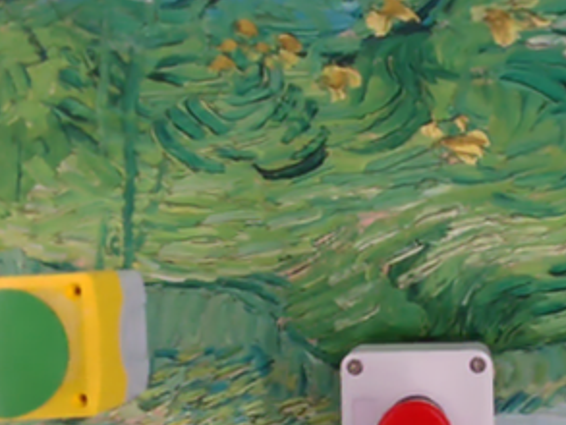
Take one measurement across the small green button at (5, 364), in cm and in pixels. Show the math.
Real span ≈ 5.9 cm
Opposite edges: (5, 290), (5, 418)
Span in the image = 418 − 290 = 128 px
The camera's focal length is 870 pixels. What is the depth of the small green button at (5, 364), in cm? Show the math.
Depth = focal length × real span ÷ span in the image = 870 × 5.9 ÷ 128 = 40.1 cm
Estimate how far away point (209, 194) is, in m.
0.489
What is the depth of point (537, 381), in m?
0.476
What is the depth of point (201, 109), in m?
0.488
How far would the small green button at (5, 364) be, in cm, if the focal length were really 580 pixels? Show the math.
Depth = focal length × real span ÷ span in the image = 580 × 5.9 ÷ 128 = 26.7 cm
